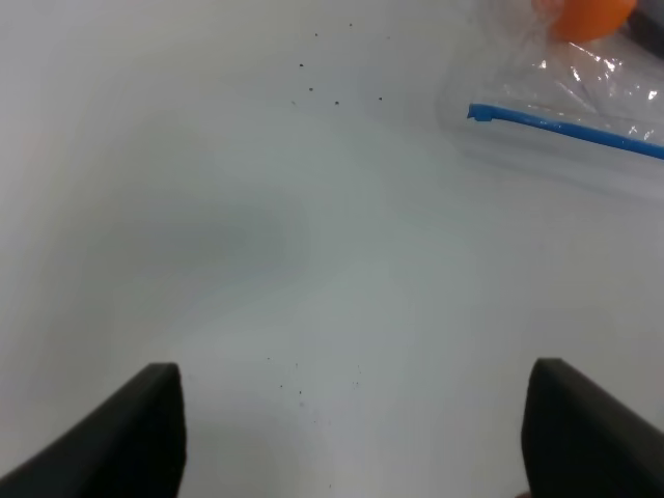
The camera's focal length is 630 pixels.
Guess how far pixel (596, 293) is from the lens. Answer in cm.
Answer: ~41.3 centimeters
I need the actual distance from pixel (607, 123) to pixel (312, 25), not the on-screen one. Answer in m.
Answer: ~0.252 meters
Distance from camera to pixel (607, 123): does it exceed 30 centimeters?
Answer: Yes
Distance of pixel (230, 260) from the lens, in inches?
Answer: ~16.5 inches
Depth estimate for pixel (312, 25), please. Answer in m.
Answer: ~0.542 meters
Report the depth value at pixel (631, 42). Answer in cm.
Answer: ~53.7 centimeters
